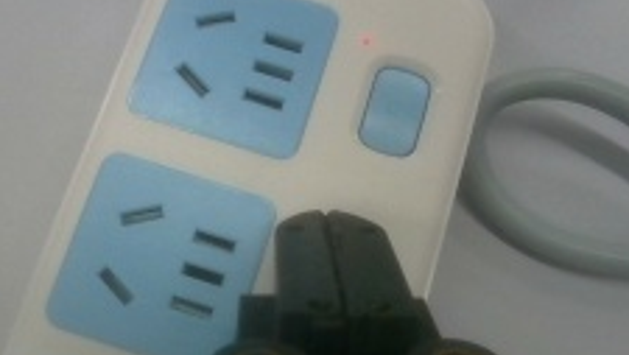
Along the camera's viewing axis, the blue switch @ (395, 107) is 122 mm out.
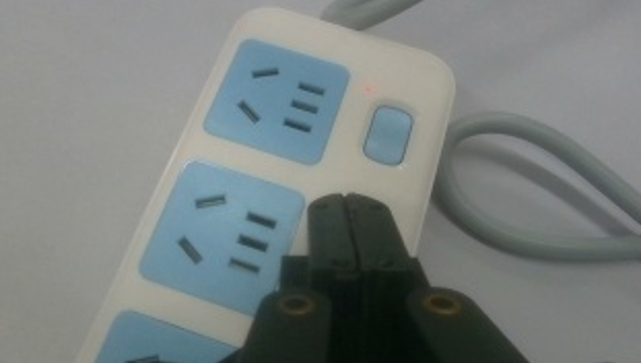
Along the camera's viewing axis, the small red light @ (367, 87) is 133 mm out.
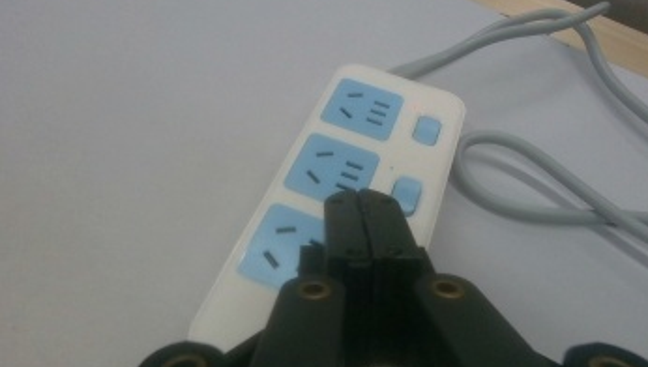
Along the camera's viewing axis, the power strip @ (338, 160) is 182 mm out.
